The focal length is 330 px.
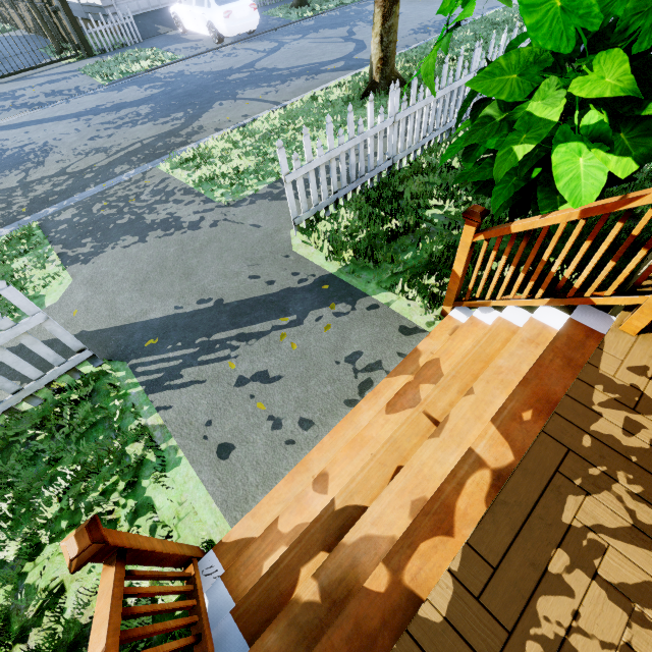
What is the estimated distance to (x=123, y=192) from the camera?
5965mm

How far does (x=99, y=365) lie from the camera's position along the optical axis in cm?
344

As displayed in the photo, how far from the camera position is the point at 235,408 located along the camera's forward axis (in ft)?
9.43

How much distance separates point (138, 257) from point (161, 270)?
0.55m

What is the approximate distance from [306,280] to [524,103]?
2.51 m

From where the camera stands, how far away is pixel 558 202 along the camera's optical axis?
2455 millimetres

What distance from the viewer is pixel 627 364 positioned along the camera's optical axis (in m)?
1.91

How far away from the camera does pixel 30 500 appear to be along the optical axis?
8.18 ft

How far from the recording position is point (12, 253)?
5039 millimetres

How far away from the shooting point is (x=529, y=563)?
4.62 ft

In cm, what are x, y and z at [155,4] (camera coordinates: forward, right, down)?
(1495, -782, -1474)

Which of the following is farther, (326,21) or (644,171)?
(326,21)

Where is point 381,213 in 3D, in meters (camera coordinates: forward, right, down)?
(4.30, 0.73, -1.49)

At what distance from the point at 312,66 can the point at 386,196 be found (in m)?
7.55

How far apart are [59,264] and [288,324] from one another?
3768mm

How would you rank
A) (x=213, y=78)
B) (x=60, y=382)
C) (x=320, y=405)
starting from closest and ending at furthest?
(x=320, y=405)
(x=60, y=382)
(x=213, y=78)

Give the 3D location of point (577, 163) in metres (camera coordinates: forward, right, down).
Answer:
(1.82, 1.40, -0.91)

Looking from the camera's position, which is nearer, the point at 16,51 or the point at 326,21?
the point at 326,21

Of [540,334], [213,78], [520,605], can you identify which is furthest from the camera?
[213,78]

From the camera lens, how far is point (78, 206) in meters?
5.85

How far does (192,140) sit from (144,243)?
3.87m

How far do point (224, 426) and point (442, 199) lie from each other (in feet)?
13.0

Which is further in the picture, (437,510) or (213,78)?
(213,78)
